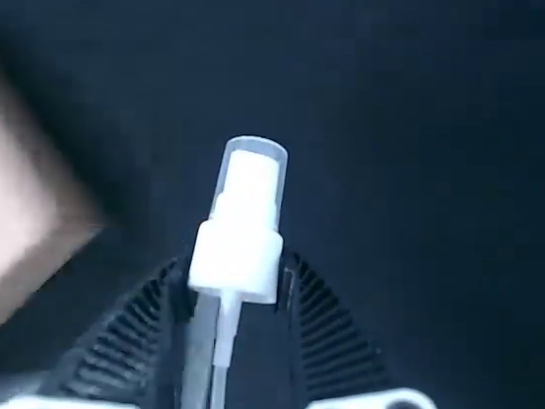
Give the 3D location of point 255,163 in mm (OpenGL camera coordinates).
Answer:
(-5, 12, -130)

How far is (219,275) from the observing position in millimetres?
118

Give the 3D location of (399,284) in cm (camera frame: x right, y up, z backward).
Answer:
(6.1, -3.8, -21.8)

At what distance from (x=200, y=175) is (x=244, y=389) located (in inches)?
4.33

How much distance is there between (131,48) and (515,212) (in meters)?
0.21

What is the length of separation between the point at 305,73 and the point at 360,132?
40 mm

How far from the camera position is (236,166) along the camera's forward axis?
131 mm

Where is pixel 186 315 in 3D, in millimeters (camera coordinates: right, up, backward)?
(-22, -29, -114)

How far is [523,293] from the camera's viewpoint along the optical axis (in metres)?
0.21

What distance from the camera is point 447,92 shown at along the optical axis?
21.9cm

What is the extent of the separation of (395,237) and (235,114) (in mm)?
100

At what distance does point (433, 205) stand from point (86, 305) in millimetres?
183

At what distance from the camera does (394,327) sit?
0.715ft

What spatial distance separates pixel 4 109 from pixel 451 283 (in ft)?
0.79

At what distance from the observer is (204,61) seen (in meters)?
0.23

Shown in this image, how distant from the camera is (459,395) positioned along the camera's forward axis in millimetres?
215

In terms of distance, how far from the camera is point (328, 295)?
0.11m

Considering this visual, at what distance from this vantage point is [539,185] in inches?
8.40
